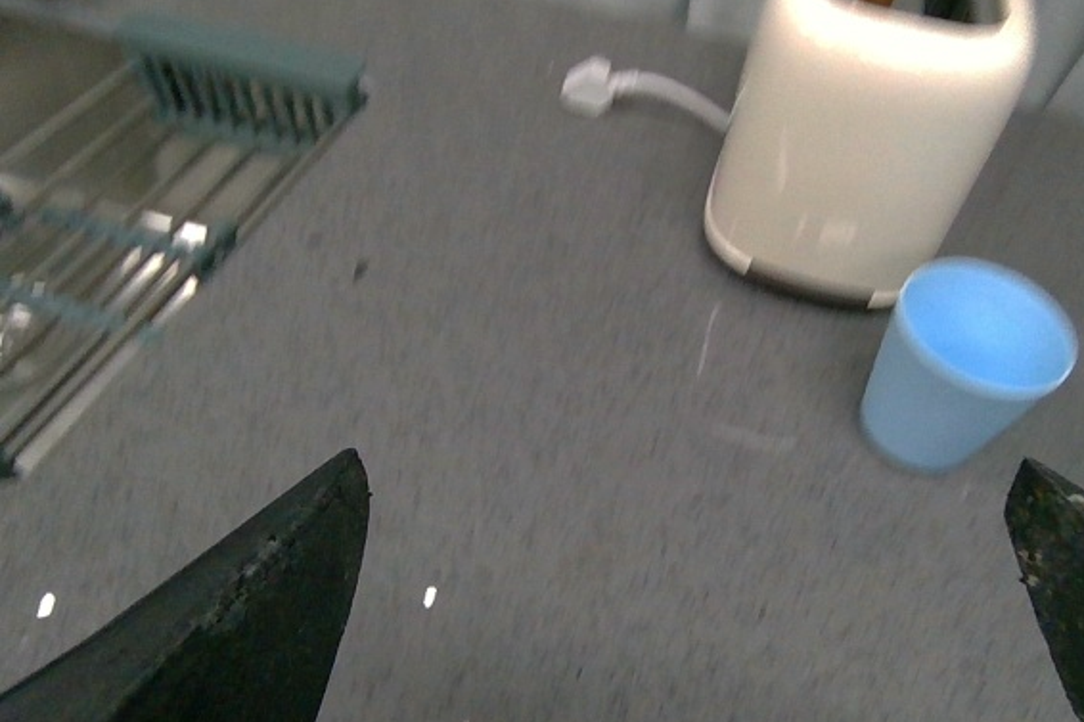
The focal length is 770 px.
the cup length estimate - 10 centimetres
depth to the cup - 38 centimetres
